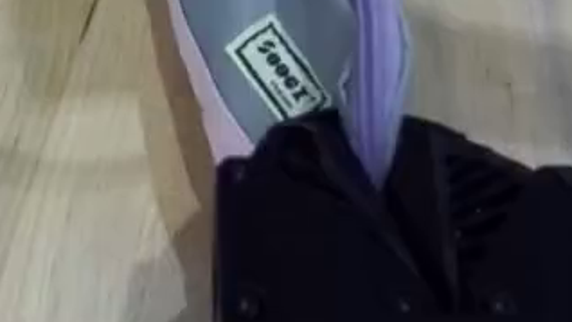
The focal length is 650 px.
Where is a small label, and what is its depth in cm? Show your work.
Position in the image: (290, 85)
Edges: (257, 89), (302, 56)
Size in the image = sqrt((302 - 257)**2 + (89 - 56)**2) = 56 px
Physical size ~ 1.8 cm
Depth = focal length * physical size / size in the image = 650 * 1.8 / 56 = 20.9 cm
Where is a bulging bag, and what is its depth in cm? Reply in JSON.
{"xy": [290, 33], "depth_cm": 21.2}
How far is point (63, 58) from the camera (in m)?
0.286
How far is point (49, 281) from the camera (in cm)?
23.6
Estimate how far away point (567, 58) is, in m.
0.353
